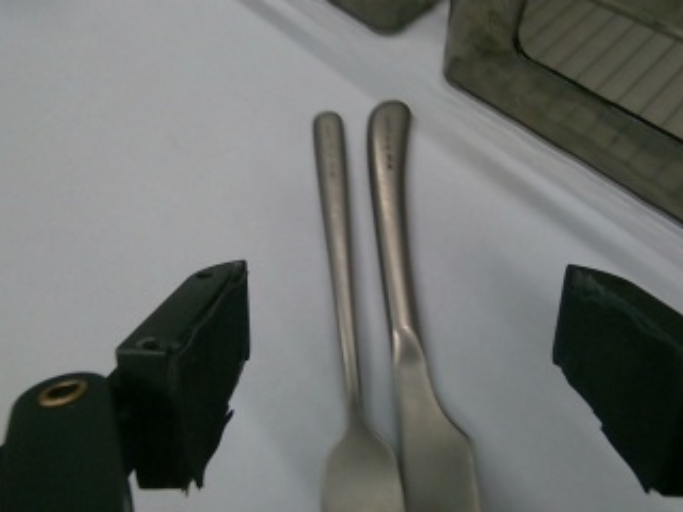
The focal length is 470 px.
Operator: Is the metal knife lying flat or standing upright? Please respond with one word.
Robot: Flat
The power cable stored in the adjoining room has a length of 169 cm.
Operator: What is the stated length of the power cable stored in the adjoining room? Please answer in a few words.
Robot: 169 cm
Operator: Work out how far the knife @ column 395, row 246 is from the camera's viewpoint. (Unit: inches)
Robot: 6.6 in
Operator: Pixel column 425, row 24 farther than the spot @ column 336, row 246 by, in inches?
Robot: 2.2 in
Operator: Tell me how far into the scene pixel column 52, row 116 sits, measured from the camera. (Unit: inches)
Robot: 8.7 in
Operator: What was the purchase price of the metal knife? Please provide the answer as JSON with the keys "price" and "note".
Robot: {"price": null, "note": "The purchase price cannot be determined from the photo."}
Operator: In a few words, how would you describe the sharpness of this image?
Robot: Somewhat soft and grainy
